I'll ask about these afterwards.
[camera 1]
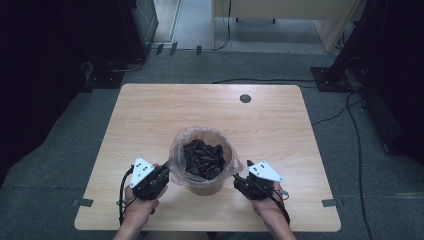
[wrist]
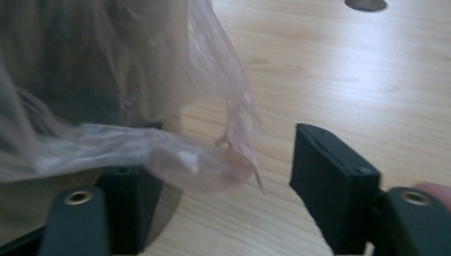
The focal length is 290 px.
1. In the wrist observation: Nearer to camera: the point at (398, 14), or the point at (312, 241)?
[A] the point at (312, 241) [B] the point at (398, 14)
[A]
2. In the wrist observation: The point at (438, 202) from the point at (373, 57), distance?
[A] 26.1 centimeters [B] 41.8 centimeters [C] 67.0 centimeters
[A]
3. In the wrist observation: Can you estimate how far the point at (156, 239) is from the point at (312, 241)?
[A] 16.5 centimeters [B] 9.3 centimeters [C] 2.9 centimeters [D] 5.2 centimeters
[B]
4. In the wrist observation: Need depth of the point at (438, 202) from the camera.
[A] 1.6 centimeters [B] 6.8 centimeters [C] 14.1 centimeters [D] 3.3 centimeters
[B]
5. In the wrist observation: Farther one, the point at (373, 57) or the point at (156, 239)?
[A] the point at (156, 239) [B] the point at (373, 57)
[B]
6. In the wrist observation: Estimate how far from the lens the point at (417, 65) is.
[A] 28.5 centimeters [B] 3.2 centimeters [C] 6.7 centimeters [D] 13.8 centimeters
[A]
